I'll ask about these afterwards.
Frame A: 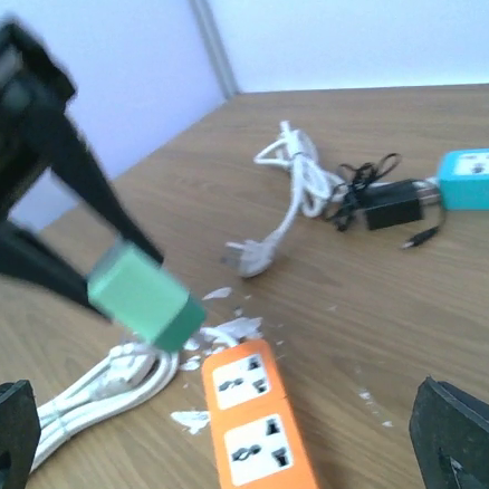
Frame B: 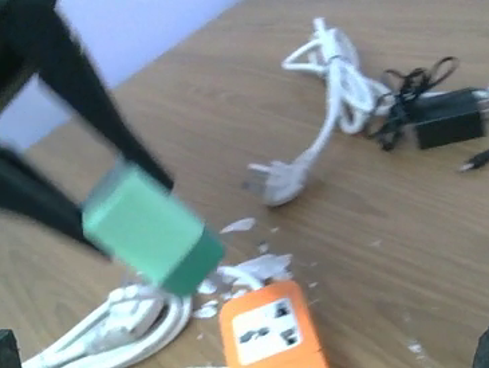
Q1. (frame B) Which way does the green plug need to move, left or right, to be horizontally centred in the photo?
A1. right

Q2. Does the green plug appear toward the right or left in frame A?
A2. left

